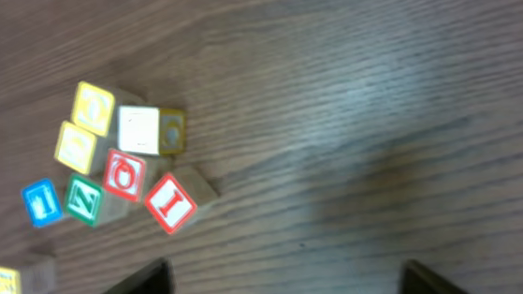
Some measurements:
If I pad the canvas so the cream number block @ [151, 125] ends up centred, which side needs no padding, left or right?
right
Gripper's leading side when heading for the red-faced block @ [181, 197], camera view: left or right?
left
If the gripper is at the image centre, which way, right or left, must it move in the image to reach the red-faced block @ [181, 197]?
left
